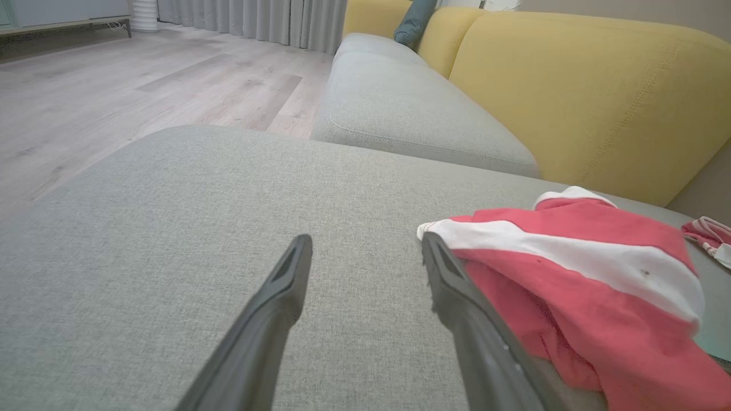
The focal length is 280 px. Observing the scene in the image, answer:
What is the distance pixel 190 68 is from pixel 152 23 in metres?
1.298

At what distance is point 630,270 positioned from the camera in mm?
167

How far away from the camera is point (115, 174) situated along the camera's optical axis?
282 mm

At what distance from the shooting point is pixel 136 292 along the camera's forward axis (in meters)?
0.181

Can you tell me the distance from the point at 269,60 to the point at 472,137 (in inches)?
95.77

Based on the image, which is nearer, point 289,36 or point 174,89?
point 174,89

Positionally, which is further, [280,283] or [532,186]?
[532,186]

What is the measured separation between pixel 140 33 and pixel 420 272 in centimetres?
345.7

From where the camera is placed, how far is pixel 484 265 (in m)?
0.229

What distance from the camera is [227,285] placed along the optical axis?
0.196 meters

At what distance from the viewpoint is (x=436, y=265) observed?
89 millimetres

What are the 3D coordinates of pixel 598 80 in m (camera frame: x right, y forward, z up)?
(0.521, 0.597, 0.306)

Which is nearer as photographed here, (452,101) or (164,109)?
(452,101)

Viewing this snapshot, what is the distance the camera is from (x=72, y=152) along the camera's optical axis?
88.2 cm

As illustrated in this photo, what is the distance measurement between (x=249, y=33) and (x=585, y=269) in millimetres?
3988

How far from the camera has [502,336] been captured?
0.214 ft

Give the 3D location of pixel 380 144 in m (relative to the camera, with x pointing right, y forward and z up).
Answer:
(0.032, 0.599, 0.157)
